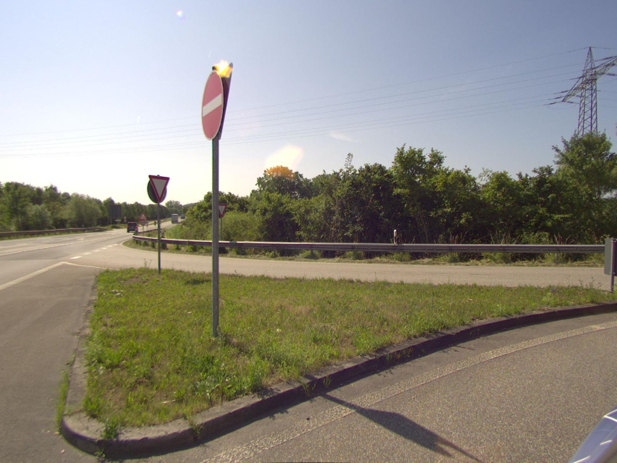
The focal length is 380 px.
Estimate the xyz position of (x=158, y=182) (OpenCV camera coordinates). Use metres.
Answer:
(-4.21, -1.33, 10.72)

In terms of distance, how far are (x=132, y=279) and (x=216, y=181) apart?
22.1 ft

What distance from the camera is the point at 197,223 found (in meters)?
60.1

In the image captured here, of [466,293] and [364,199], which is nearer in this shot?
[466,293]

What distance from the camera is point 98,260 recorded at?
16.4 meters

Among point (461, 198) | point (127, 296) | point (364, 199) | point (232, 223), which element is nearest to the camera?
point (127, 296)

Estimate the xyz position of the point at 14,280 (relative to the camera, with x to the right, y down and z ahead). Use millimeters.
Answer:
(-7975, 1282, 10392)

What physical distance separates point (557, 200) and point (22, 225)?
65.5 m

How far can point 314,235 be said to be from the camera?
81.7 ft

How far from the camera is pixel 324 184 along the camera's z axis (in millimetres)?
24284

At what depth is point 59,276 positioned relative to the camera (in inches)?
443

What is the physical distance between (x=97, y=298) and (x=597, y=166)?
29789 millimetres

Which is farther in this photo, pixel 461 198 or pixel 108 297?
pixel 461 198

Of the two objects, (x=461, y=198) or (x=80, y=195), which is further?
(x=80, y=195)

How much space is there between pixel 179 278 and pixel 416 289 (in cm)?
590

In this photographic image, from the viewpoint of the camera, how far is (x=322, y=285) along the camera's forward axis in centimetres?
887

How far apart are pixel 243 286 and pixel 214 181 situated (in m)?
4.41

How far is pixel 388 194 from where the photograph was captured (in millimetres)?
23723

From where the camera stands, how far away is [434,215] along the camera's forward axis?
22302mm

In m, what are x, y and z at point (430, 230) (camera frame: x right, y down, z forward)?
(7.94, -0.06, 24.84)

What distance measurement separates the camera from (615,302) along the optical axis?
6.87 metres

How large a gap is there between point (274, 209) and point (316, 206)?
292cm

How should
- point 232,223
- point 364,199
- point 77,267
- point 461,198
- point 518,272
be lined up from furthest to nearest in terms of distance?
point 232,223
point 364,199
point 461,198
point 77,267
point 518,272
